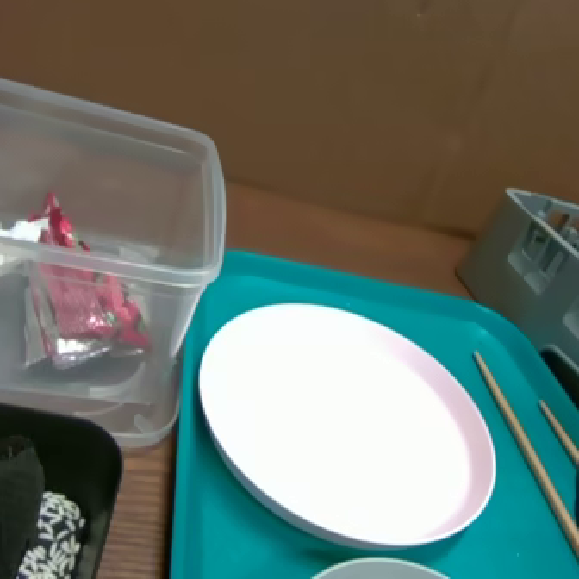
Horizontal alignment with the plate at x=347, y=423 requires moving which way, left or right? Answer: Right.
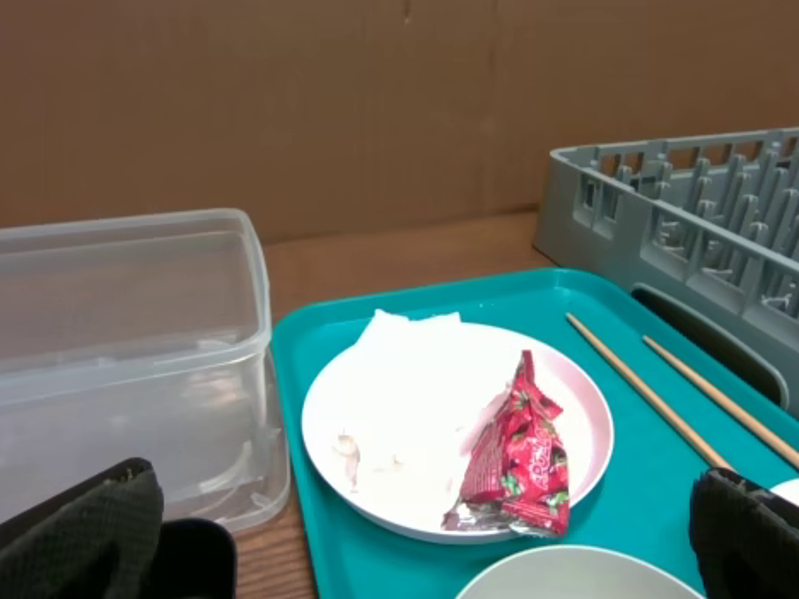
Horizontal alignment with the teal tray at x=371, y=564 requires moving which way, left or right? Answer: Left.
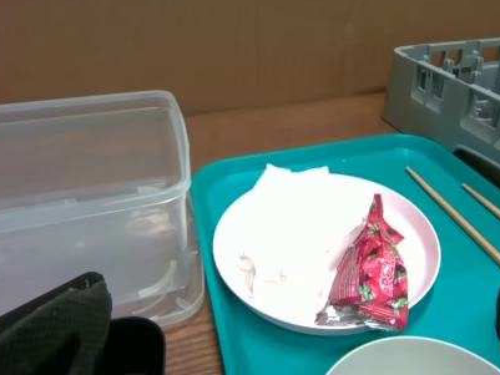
Horizontal alignment with the teal tray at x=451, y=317 requires moving which way, left or right? Answer: Right.
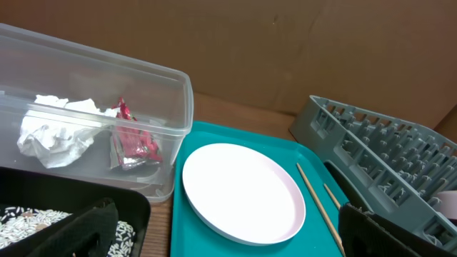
Horizontal alignment with the white plate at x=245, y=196 requires moving which way, left or right? Answer: Right.
